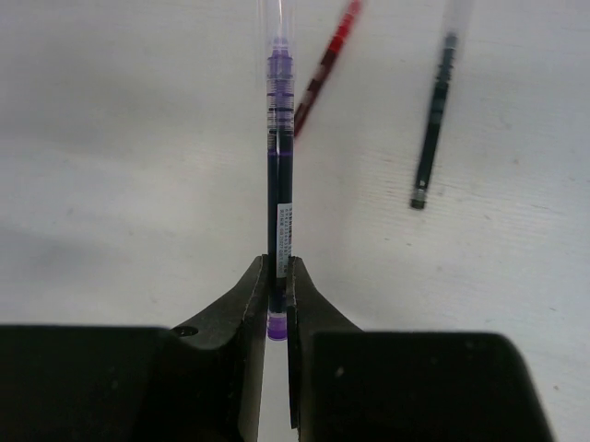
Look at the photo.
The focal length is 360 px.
Out of point (227,263) and point (419,169), closest to the camera is point (419,169).
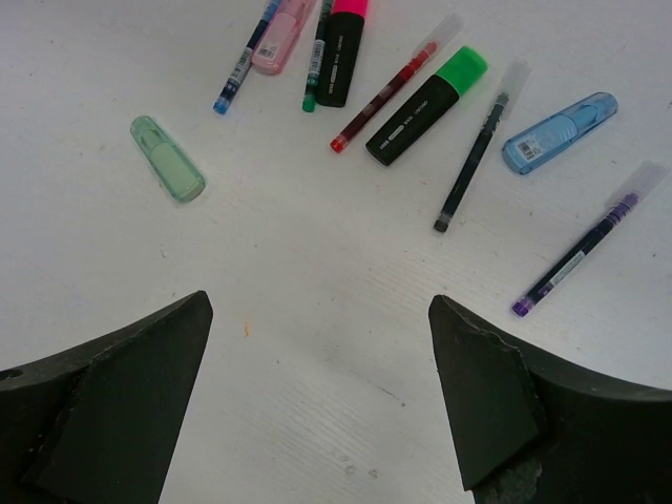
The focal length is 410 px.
Out of point (274,474) and point (134,443), closest to the camera is point (134,443).
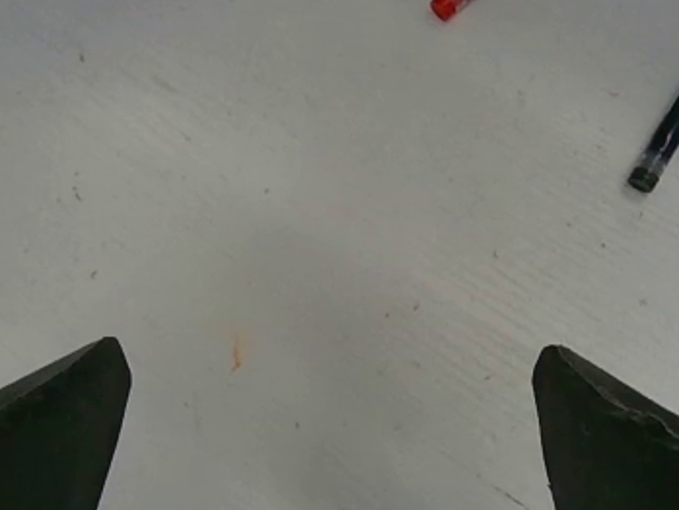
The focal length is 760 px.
Out of point (172,174) and point (32,419), closest to the camera is point (32,419).
